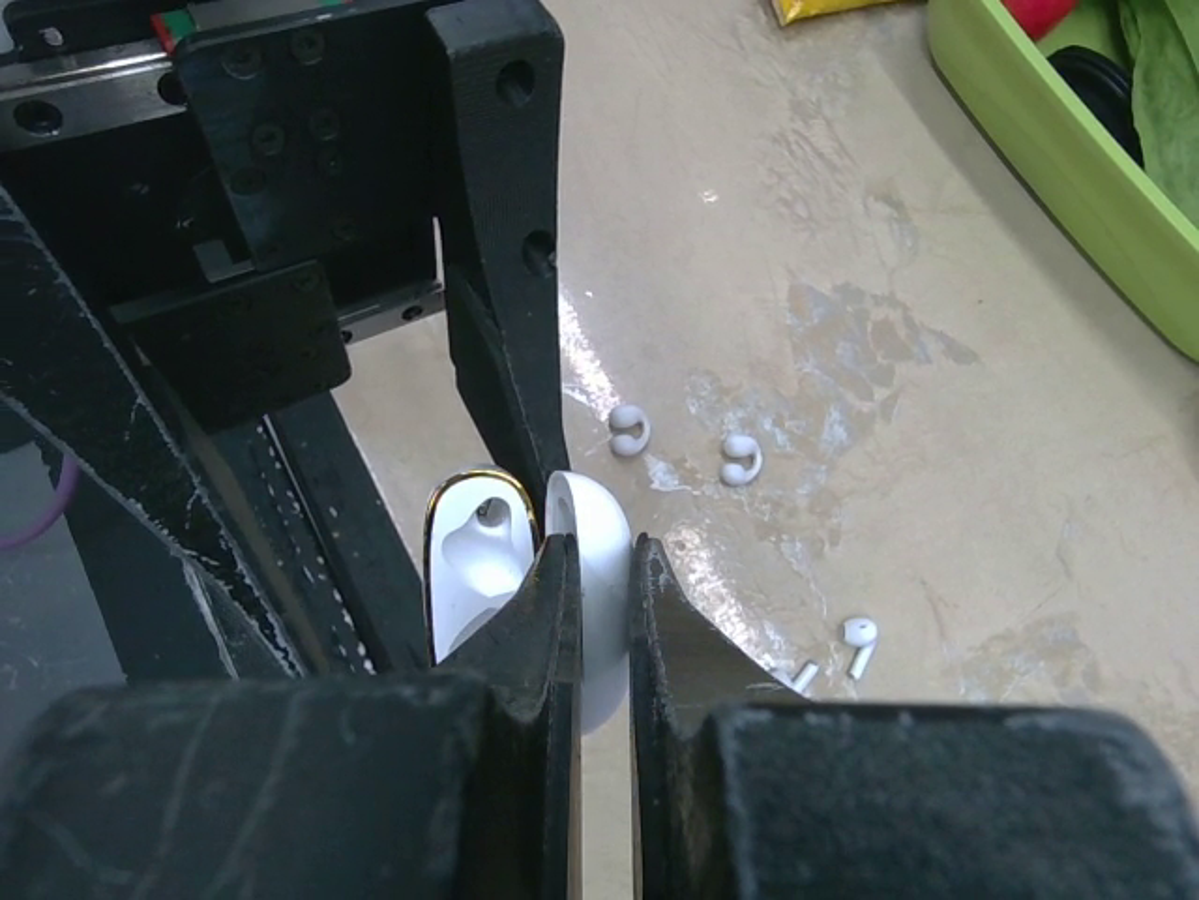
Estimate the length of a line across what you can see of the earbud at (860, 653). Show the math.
Actual span ≈ 3.1 cm
Opposite edges: (860, 617), (860, 677)
Span in pixels = 677 - 617 = 60 px
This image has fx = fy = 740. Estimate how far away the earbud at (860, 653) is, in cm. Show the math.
Distance from the camera = focal length · actual span / span in pixels = 740 · 3.1 / 60 = 38.2 cm
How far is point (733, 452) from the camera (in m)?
0.399
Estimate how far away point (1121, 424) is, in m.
0.419
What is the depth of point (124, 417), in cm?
12.3
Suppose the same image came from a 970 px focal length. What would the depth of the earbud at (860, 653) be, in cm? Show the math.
Distance from the camera = focal length · actual span / span in pixels = 970 · 3.1 / 60 = 50.1 cm
